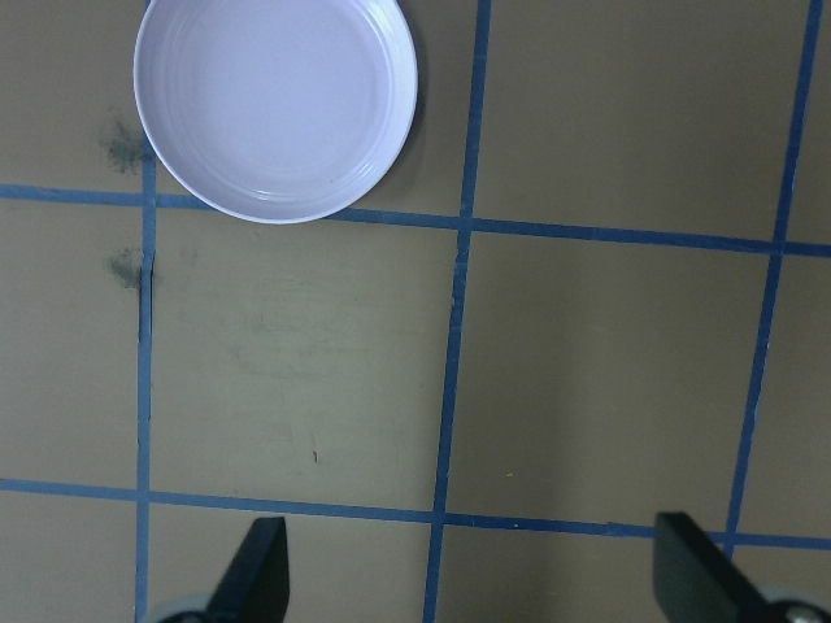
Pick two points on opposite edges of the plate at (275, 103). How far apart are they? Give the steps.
Actual size ≈ 19.2 cm
Edges: (139, 111), (413, 111)
Size in pixels = 413 - 139 = 274 px
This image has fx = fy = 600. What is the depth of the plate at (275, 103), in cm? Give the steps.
Distance = focal length × actual size / size in pixels = 600 × 19.2 / 274 = 42.0 cm
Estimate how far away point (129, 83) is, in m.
0.443
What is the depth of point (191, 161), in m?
0.436
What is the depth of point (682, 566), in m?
0.129
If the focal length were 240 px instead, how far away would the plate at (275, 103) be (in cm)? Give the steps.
Distance = focal length × actual size / size in pixels = 240 × 19.2 / 274 = 16.8 cm
